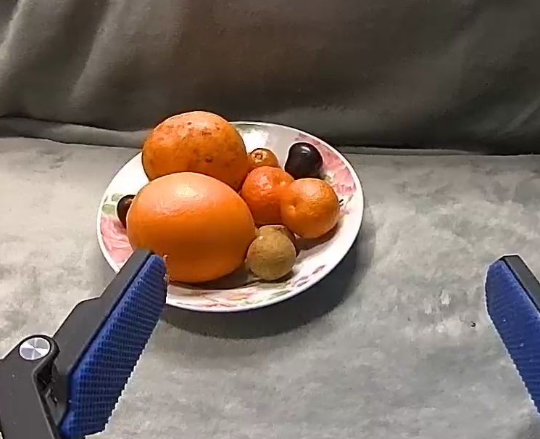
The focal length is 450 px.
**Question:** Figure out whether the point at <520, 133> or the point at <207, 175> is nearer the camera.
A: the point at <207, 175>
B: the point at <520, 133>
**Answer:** A: the point at <207, 175>

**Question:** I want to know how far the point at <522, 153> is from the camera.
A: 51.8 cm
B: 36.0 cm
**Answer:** B: 36.0 cm

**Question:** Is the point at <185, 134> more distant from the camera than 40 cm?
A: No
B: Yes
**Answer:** A: No

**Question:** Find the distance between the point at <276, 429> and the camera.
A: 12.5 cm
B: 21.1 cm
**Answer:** B: 21.1 cm

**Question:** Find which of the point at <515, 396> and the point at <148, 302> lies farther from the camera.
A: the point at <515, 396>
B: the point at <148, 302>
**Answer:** A: the point at <515, 396>

